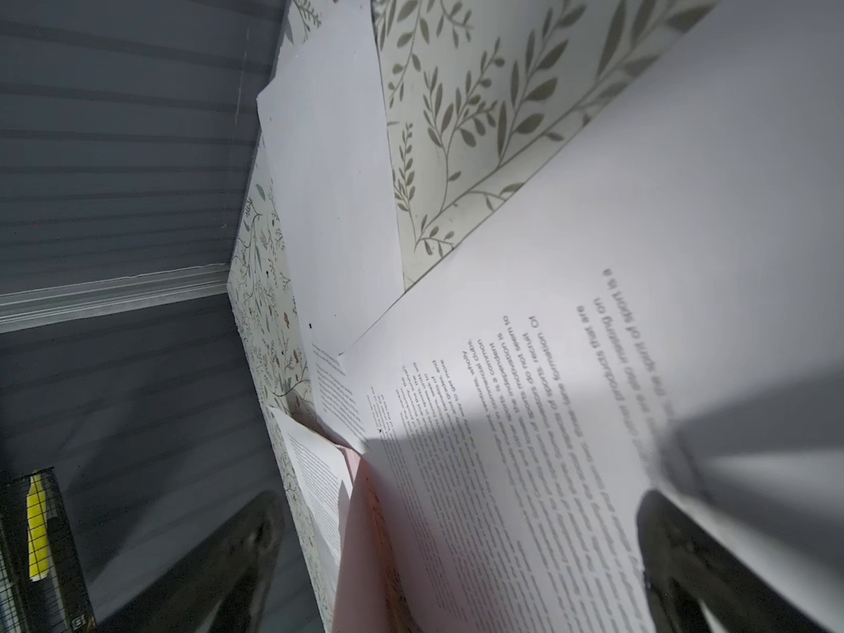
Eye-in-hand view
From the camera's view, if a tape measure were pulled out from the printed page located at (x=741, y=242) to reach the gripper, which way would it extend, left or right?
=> Left.
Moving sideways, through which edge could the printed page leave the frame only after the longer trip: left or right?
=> Left.
